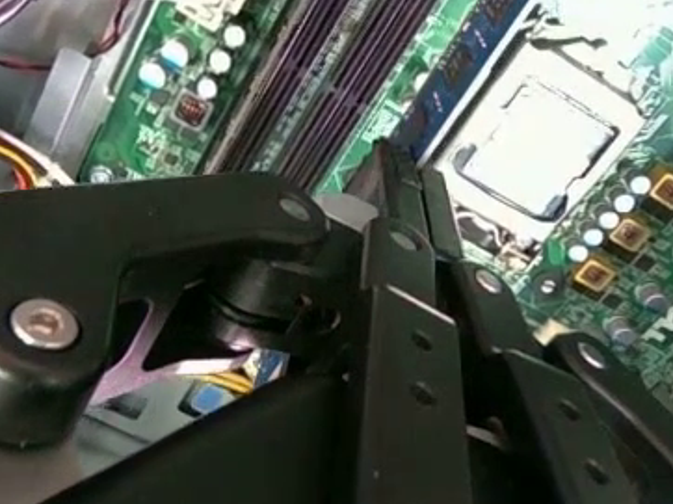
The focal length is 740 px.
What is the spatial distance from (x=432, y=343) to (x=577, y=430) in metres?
0.02

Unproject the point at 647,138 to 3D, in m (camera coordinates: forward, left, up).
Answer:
(0.227, -0.097, 0.035)

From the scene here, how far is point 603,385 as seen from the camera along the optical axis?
0.383 feet

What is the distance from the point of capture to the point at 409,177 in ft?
0.53

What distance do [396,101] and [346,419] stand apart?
15.7 centimetres

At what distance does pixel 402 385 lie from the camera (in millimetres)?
85

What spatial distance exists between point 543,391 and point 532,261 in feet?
0.51

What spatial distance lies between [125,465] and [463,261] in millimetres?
81

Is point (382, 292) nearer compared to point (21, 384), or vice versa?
point (21, 384)

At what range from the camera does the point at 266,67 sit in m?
0.21

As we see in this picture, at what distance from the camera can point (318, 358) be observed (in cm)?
11.4

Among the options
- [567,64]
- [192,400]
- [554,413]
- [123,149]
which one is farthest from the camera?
[192,400]

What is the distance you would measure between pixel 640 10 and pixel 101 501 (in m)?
0.20

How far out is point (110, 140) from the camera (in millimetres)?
236

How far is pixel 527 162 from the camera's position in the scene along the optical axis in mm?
227

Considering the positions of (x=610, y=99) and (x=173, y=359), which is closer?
(x=173, y=359)

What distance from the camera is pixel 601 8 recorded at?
207 millimetres

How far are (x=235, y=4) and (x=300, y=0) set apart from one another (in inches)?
0.82

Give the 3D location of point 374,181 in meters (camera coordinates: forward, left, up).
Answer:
(0.156, -0.008, 0.015)

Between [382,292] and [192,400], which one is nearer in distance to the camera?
[382,292]

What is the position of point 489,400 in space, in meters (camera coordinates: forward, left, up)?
(0.104, -0.022, -0.021)

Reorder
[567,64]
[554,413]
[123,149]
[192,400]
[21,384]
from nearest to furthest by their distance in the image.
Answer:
[21,384] < [554,413] < [567,64] < [123,149] < [192,400]

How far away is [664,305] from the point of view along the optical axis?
0.832 ft
